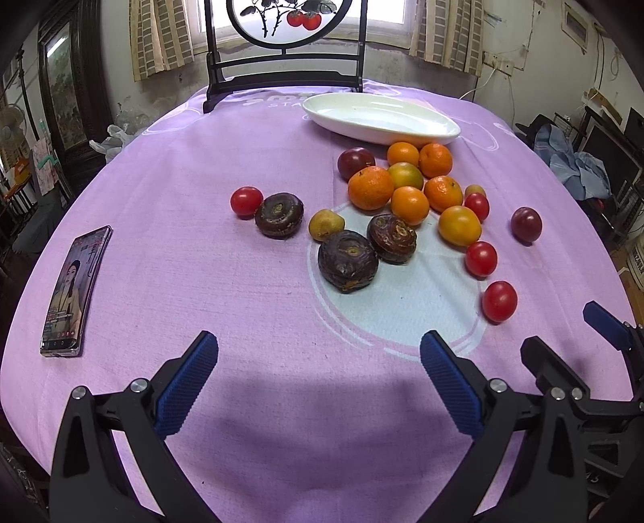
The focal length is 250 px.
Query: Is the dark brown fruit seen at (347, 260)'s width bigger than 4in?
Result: no
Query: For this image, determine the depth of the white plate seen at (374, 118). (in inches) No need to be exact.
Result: roughly 15in
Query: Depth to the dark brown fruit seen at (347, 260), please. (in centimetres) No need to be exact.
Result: roughly 17cm
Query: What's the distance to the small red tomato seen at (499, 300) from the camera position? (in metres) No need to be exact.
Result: roughly 0.14m
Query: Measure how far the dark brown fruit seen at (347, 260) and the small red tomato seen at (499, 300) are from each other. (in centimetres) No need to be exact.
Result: roughly 12cm
